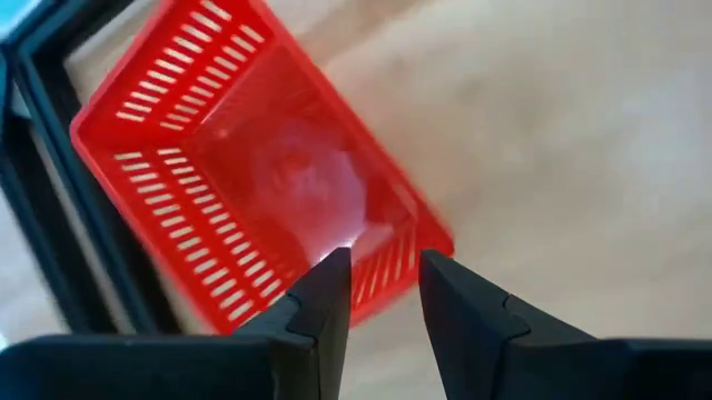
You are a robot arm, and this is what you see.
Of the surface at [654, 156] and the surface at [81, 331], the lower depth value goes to the surface at [654, 156].
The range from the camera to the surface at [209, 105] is 20.7 cm.
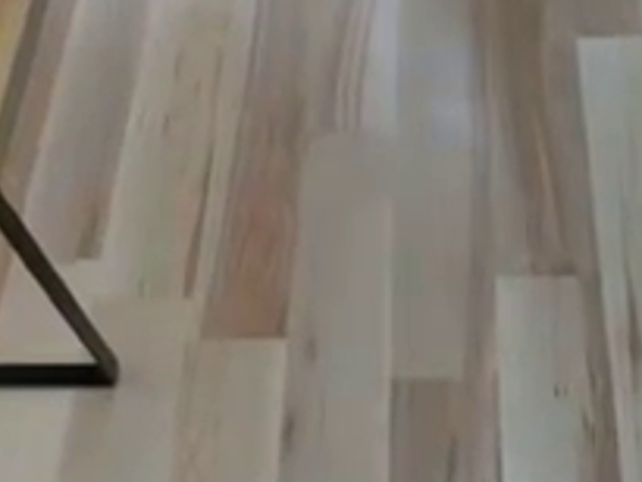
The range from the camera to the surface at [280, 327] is 43.9 cm.
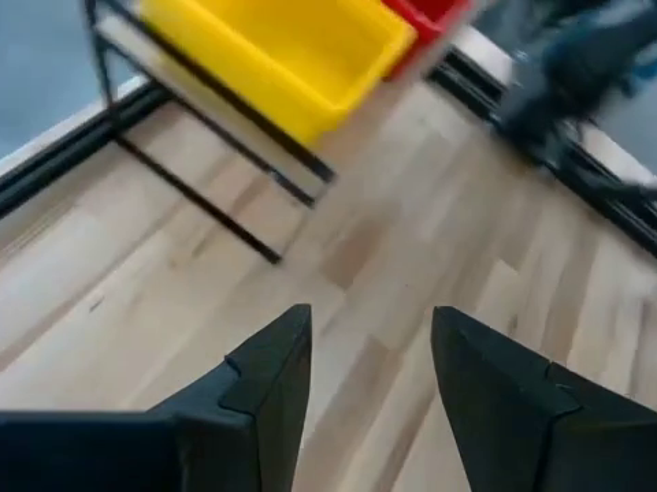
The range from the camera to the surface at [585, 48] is 55.6 cm.
